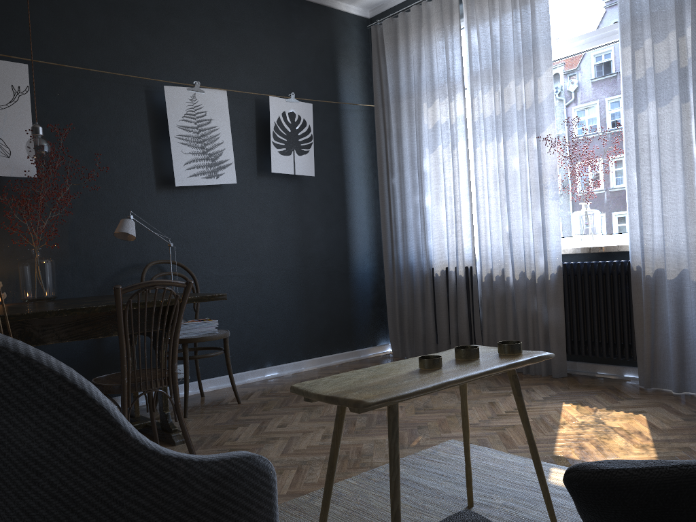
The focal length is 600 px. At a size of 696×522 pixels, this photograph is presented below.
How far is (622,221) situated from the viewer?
3939 millimetres

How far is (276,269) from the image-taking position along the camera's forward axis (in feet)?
15.1

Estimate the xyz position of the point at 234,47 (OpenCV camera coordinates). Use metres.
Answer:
(-0.83, -1.63, 4.40)

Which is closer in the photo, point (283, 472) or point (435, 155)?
point (283, 472)

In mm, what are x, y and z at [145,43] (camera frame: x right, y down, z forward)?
(-1333, -1495, 3960)

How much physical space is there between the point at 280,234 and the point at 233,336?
0.86 meters

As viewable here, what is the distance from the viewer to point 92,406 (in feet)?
2.62

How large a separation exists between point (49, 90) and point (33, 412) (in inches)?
132

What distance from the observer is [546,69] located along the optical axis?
3863mm

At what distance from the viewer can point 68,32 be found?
12.0 ft

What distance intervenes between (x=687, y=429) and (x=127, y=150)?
349cm

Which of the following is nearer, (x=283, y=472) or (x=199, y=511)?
(x=199, y=511)

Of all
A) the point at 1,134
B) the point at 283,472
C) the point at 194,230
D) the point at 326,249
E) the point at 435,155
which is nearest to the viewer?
the point at 283,472

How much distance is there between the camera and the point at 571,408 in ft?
10.4

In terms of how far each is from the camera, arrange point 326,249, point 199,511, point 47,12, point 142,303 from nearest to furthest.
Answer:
point 199,511
point 142,303
point 47,12
point 326,249

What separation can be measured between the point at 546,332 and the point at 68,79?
134 inches

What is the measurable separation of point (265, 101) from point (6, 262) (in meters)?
2.14

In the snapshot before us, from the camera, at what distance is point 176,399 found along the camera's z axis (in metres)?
2.58

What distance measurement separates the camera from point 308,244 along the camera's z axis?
189 inches

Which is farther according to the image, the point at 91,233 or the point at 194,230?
the point at 194,230

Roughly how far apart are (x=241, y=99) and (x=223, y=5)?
674mm

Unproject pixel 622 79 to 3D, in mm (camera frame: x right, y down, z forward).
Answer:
(1594, -1108, 3502)

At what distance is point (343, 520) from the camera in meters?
1.97
